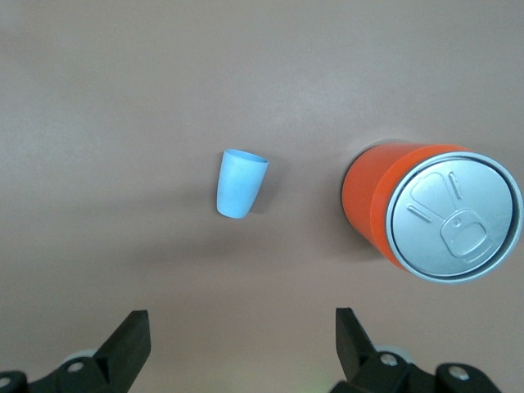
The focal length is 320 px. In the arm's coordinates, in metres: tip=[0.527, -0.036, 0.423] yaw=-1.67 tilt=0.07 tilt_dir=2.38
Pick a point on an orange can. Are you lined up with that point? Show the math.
Orange can: pixel (437, 206)
Going straight down, the gripper lands at: (265, 190)
Gap right in the picture ≈ 0.212 m
Gap up in the picture ≈ 0.008 m (as if seen from straight overhead; perspective puts the point's pixel below the landing spot)
Picture right, in the arm's axes = (cos(yaw), sin(yaw)) = (cos(-1.67), sin(-1.67)) = (-0.099, -0.995)
Picture up, in the arm's axes = (-sin(yaw), cos(yaw)) = (0.995, -0.099)
Move = gap right · picture right + gap up · picture up = 0.212 · (-0.099, -0.995) + 0.008 · (0.995, -0.099) = (-0.013, -0.212) m
Target = tip + move = (0.527, -0.036) + (-0.013, -0.212) = (0.514, -0.248) m
Distance to move = √((-0.013)² + (-0.212)²) = 0.212 m
Lined up (within 0.02 m)? 0.212 ≥ 0.02, so no
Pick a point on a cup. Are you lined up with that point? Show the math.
Cup: pixel (242, 169)
Going straight down, the gripper lands at: (265, 190)
Gap right in the picture ≈ -0.035 m
Gap up in the picture ≈ 0.044 m
Picture right, in the arm's axes = (cos(yaw), sin(yaw)) = (cos(-1.67), sin(-1.67)) = (-0.099, -0.995)
Picture up, in the arm's axes = (-sin(yaw), cos(yaw)) = (0.995, -0.099)
Move = gap right · picture right + gap up · picture up = -0.035 · (-0.099, -0.995) + 0.044 · (0.995, -0.099) = (0.047, 0.030) m
Target = tip + move = (0.527, -0.036) + (0.047, 0.030) = (0.574, -0.006) m
Distance to move = √(0.047² + 0.030²) = 0.056 m
Lined up (within 0.02 m)? 0.056 ≥ 0.02, so no
